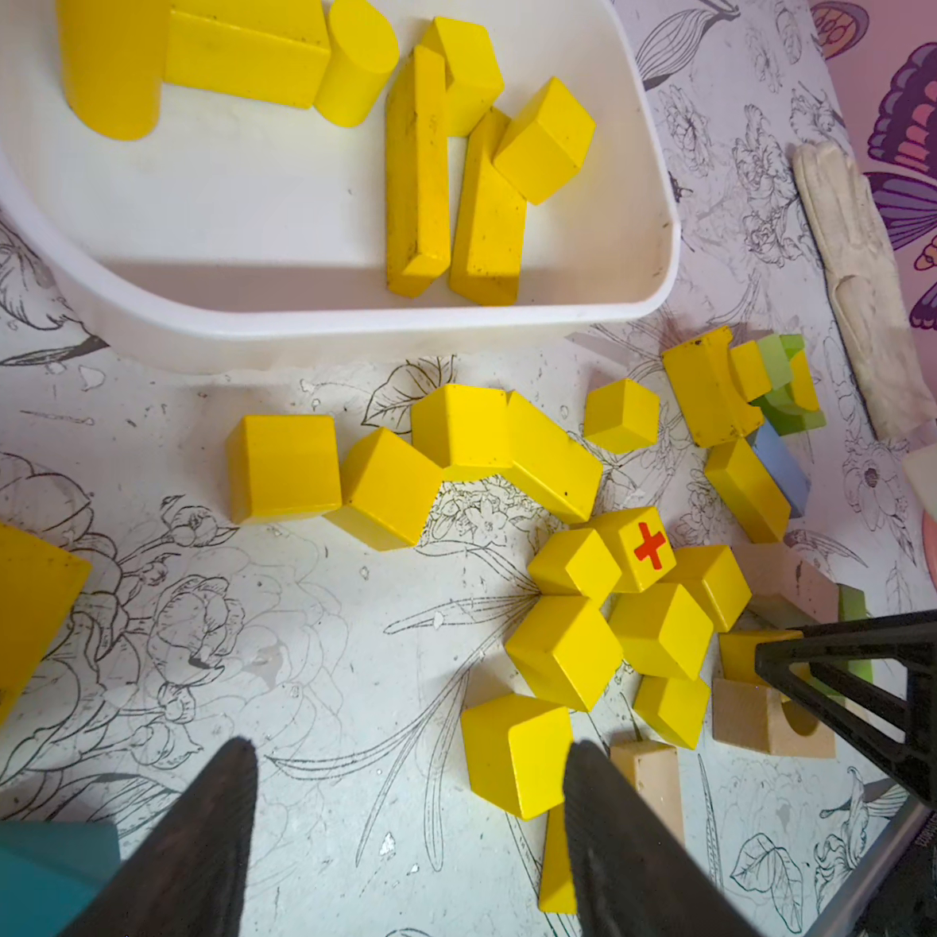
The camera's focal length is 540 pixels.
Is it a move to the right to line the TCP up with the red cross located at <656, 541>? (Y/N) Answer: Y
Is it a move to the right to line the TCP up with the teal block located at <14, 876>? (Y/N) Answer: N
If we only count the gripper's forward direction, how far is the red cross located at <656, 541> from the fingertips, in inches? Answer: 5.5 inches
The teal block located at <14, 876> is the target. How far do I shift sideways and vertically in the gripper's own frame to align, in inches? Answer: 3.8 inches left, 2.0 inches down
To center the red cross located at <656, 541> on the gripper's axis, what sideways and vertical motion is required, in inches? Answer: 4.3 inches right, 1.9 inches down
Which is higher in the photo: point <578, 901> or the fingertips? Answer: the fingertips
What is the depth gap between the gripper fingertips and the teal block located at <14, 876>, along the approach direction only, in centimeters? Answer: 1.0 centimeters
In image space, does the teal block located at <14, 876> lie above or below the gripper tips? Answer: below
